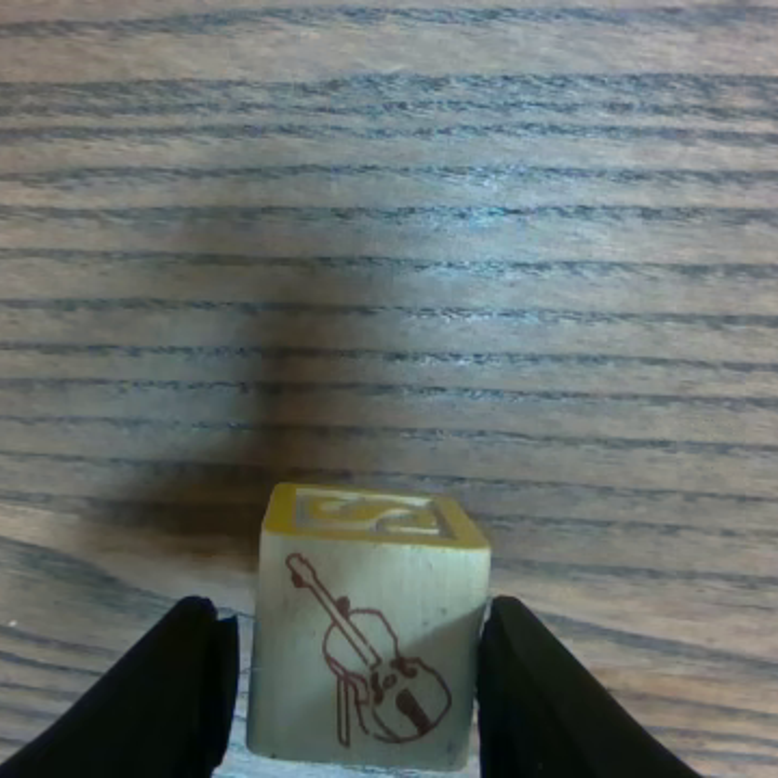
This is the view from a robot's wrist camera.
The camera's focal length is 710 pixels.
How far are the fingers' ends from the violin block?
0.6 inches
